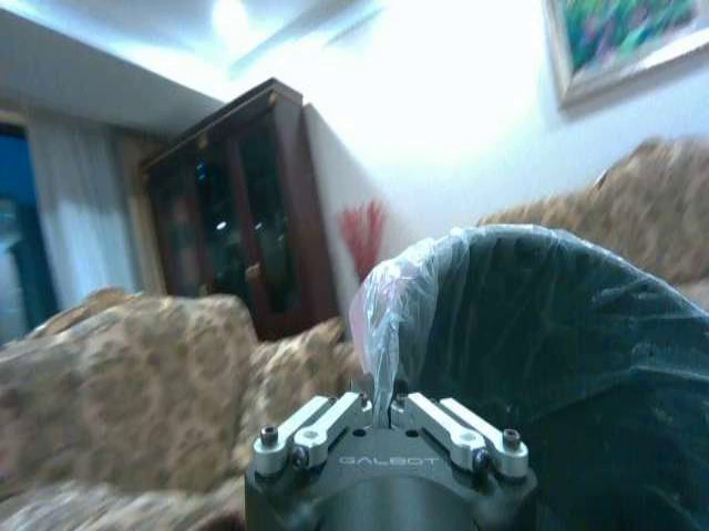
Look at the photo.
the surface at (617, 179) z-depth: 1.939 meters.
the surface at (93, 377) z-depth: 1.079 meters.
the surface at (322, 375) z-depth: 1.308 meters.
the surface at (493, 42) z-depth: 2.360 meters.
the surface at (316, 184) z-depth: 2.919 meters.
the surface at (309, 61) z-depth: 2.932 meters.
